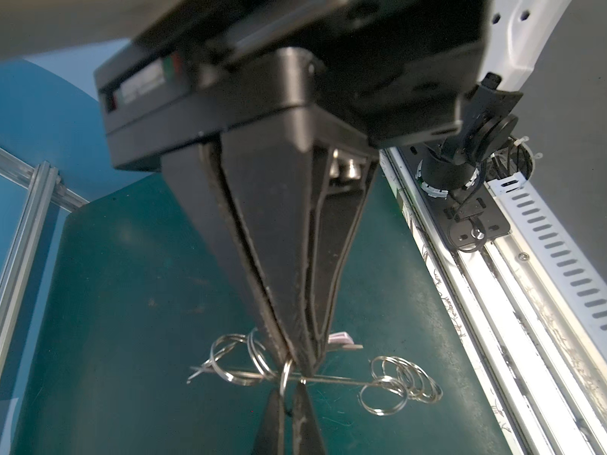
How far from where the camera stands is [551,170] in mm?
365

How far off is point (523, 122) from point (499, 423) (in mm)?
370

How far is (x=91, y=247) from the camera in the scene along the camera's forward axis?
51.0cm

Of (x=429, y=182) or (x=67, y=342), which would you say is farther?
(x=67, y=342)

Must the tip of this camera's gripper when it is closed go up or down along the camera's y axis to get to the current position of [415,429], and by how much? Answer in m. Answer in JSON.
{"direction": "down", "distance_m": 0.140}

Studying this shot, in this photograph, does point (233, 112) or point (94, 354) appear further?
point (94, 354)

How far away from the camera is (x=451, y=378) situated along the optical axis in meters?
0.276

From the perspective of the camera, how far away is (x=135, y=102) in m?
0.076

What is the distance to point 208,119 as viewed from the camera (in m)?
0.066

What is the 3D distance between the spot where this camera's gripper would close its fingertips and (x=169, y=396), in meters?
0.350

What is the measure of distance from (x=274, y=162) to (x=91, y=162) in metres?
0.679

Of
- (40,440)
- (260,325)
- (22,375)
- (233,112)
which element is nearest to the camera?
(233,112)

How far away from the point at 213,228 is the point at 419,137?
74mm

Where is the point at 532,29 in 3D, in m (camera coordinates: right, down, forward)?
(0.172, -0.139, 0.226)

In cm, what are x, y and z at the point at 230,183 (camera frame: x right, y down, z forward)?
(-2.1, -1.1, 7.0)

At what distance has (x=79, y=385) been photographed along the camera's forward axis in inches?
14.77

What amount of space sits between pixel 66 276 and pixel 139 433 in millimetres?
361

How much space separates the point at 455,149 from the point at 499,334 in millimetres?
192

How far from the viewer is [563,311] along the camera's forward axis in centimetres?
28.6

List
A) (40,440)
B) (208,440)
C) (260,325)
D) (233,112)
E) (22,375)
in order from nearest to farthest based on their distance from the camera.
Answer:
(233,112)
(260,325)
(208,440)
(40,440)
(22,375)

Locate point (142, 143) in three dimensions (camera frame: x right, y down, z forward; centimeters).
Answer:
(-4.9, -2.4, 7.7)

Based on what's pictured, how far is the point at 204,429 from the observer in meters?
0.304

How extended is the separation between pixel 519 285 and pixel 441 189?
0.135 m

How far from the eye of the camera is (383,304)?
0.327 m

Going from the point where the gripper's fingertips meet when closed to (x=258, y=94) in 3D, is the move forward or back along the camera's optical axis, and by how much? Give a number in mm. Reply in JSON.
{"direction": "back", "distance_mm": 27}

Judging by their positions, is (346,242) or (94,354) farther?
(94,354)

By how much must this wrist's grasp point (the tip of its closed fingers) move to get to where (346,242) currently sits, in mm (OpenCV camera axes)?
(25, -54, 12)
